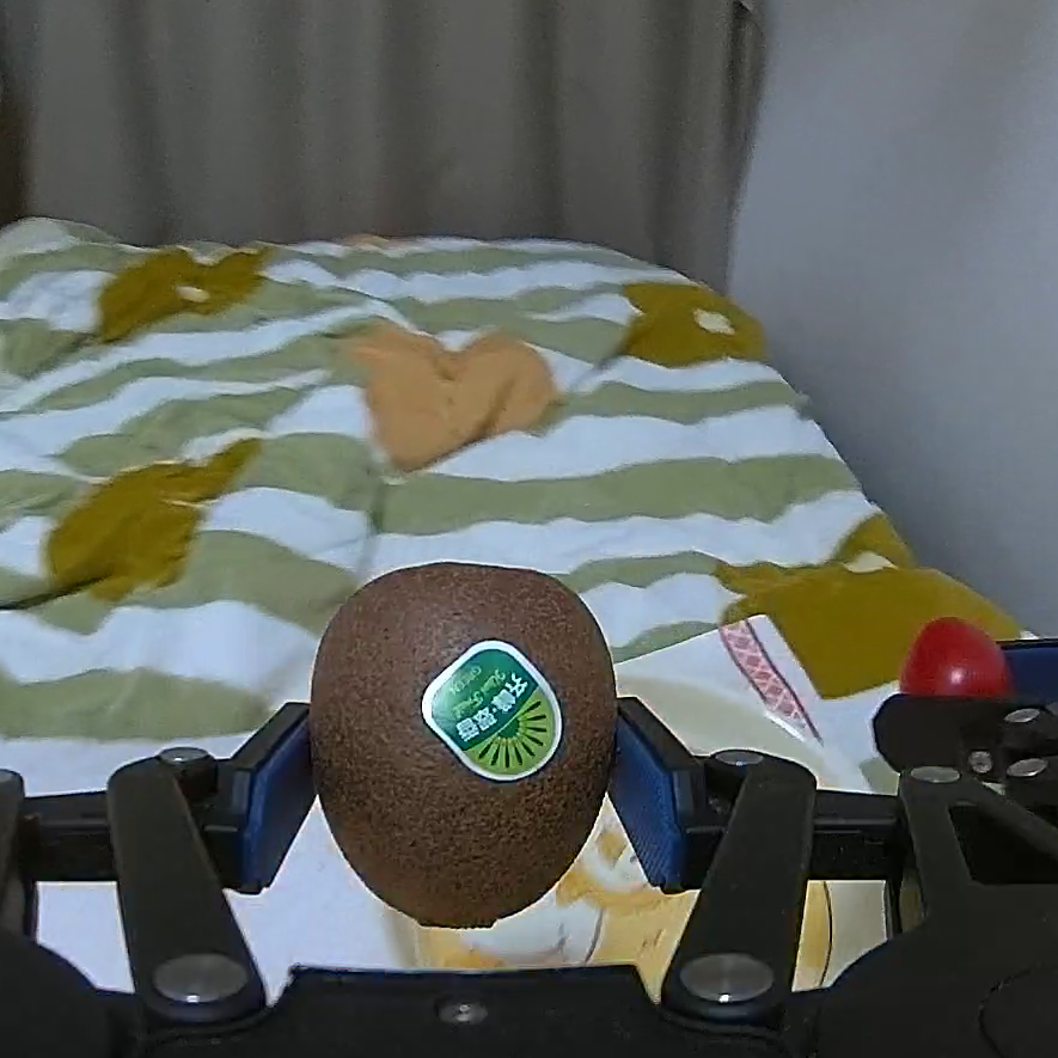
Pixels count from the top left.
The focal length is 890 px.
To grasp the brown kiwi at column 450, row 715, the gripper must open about 1.8 inches.
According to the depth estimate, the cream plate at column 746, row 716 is 14.2 inches from the camera.
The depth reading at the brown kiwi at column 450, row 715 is 5.0 inches.
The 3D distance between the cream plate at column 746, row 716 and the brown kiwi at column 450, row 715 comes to 10.6 inches.
